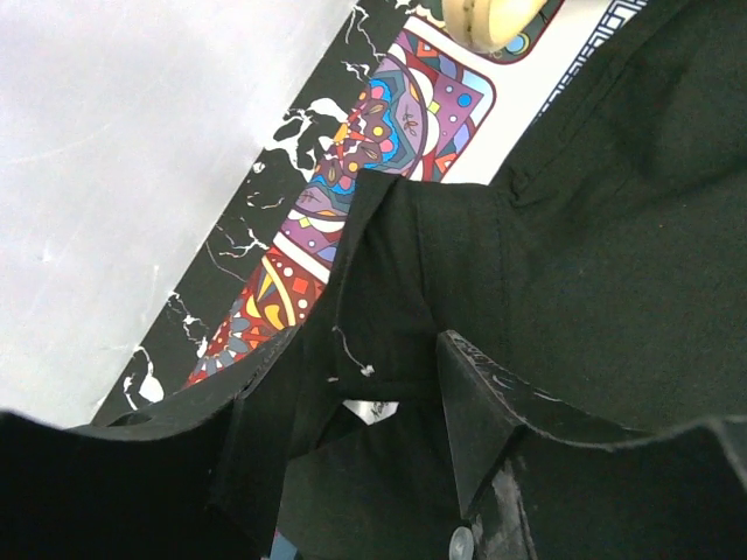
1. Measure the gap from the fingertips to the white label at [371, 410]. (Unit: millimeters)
~40 mm
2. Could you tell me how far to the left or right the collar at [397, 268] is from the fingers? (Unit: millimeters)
right by 10 mm
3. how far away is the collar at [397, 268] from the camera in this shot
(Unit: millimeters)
~168 mm
